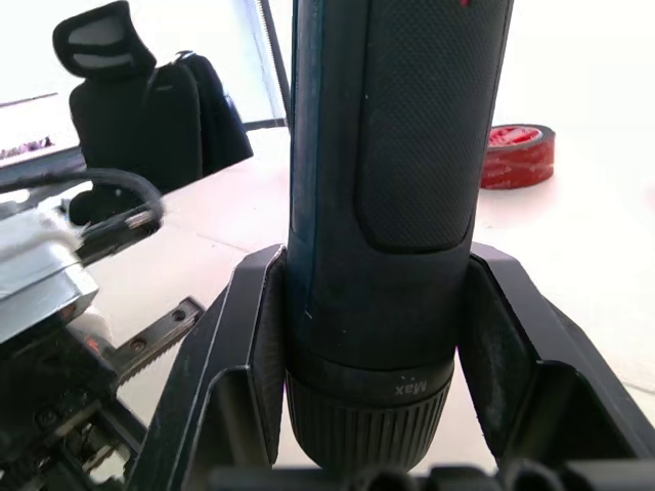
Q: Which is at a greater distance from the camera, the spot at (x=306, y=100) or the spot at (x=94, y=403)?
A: spot at (x=94, y=403)
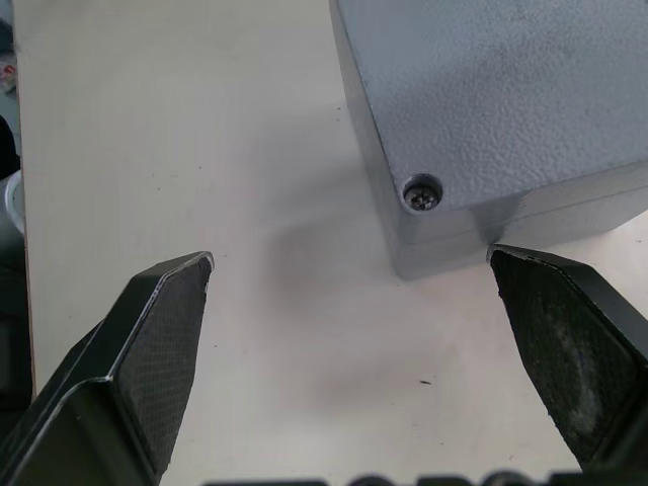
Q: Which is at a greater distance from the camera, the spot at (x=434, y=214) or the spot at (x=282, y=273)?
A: spot at (x=282, y=273)
